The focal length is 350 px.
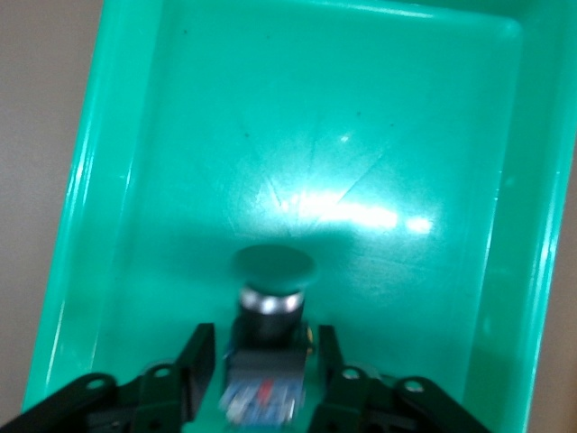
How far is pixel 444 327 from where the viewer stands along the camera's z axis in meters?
0.191

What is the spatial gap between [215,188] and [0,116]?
14.4cm

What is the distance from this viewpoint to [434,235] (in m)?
0.194

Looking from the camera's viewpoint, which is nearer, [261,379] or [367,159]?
[261,379]

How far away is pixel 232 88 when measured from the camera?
0.672ft

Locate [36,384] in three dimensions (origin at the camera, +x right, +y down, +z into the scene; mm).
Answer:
(-135, 88, 183)

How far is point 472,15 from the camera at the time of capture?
198 mm

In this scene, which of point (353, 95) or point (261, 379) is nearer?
point (261, 379)

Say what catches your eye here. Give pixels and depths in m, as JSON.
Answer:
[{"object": "green-capped button", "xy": [273, 271], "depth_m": 0.153}]

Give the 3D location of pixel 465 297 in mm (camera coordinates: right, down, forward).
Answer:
(96, 44, 191)

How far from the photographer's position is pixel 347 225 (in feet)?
0.647

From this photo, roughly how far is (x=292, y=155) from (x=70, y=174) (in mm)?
119

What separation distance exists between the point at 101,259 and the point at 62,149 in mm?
73

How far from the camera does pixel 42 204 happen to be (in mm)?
211

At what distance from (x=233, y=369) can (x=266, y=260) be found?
0.049 metres

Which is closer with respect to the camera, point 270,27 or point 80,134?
point 80,134

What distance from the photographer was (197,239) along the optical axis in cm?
20.3

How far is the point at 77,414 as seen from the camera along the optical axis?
0.314 feet
